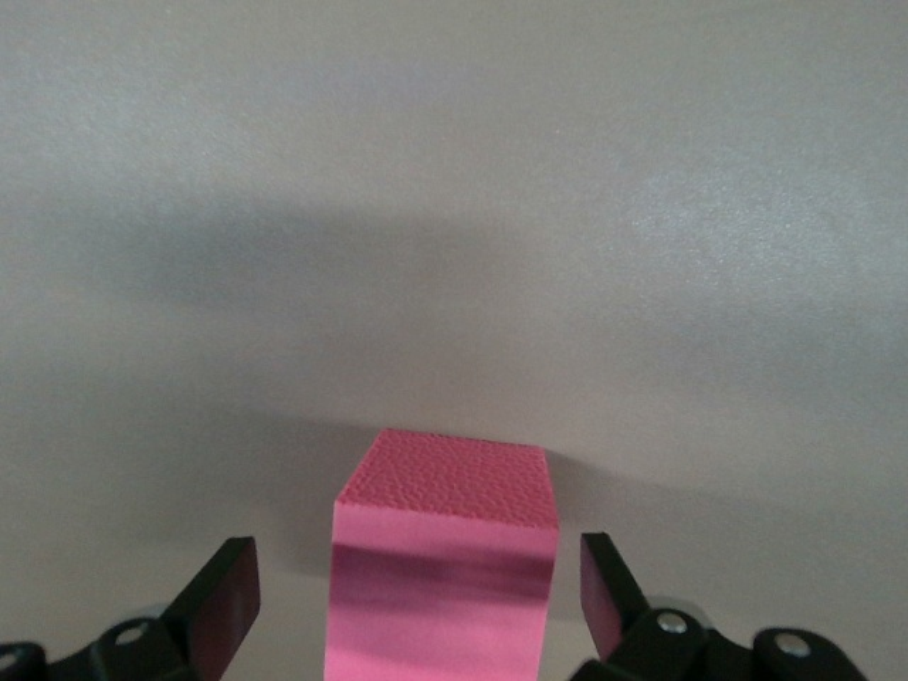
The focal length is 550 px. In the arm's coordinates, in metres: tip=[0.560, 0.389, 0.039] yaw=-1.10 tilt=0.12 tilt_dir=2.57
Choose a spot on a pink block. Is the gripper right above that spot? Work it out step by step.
Pink block: pixel (446, 538)
Going straight down, the gripper lands at: (421, 542)
Gap right in the image: about 0.009 m
Gap up in the image: about 0.011 m
Image right, in the arm's axes = (cos(yaw), sin(yaw)) = (cos(-1.10), sin(-1.10)) = (0.454, -0.891)
Image up, in the arm's axes = (-sin(yaw), cos(yaw)) = (0.891, 0.454)
Move = gap right * image right + gap up * image up = 0.009 * (0.454, -0.891) + 0.011 * (0.891, 0.454) = (0.014, -0.003) m
Goal = tip + move = (0.560, 0.389) + (0.014, -0.003) = (0.574, 0.386) m
Length of the move = sqrt(0.014^2 + (-0.003)^2) = 0.014 m
Lined up (within 0.02 m)? 0.014 < 0.02, so yes
